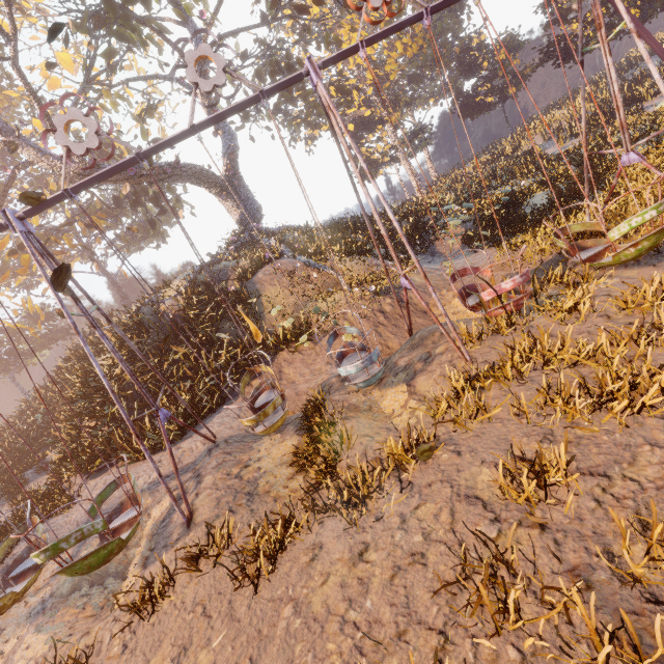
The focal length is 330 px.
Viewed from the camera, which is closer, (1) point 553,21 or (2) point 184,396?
(2) point 184,396

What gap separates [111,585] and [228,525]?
3469 mm

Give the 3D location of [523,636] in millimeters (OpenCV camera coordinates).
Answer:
(1484, 2361, 2574)

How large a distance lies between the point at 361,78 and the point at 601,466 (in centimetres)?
3953

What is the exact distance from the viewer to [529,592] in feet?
9.18

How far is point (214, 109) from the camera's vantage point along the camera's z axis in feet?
64.8

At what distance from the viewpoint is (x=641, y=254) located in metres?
6.59

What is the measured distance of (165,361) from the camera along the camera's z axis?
12508mm

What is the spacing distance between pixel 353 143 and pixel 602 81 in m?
44.7

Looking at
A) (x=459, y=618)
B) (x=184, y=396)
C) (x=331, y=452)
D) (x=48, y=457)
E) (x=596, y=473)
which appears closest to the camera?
(x=459, y=618)

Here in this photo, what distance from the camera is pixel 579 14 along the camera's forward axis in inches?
281

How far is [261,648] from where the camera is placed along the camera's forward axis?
3438mm

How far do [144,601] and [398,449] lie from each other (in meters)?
4.07

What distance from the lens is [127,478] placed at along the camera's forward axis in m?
7.56

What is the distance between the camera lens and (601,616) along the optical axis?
97.2 inches

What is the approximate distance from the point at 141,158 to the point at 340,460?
6.45 metres

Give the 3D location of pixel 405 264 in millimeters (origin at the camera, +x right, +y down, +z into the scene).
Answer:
(2905, -2699, 13188)

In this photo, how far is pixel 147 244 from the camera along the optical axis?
4500 centimetres

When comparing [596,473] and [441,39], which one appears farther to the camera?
[441,39]

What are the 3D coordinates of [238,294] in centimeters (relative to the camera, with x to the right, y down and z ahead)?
(-405, -163, 1430)

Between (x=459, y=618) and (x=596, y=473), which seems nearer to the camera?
(x=459, y=618)

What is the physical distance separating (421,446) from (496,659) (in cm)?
195

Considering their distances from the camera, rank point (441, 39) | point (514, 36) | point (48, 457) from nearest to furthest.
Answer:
point (48, 457), point (514, 36), point (441, 39)
